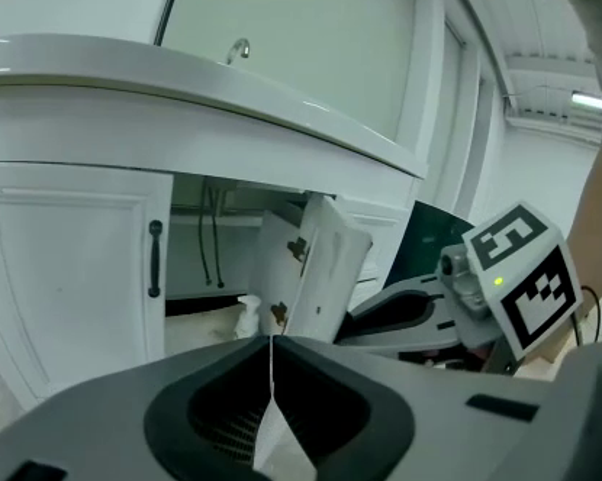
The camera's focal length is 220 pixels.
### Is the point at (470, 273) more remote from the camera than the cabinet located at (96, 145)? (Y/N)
N.

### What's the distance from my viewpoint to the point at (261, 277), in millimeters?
About 627 millimeters.

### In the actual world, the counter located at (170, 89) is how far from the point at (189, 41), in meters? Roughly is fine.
About 0.77 meters.

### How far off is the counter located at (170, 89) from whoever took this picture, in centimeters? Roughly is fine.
About 19 centimeters.

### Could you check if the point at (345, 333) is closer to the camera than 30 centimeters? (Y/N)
Y.

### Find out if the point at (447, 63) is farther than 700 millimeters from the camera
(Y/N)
Y.

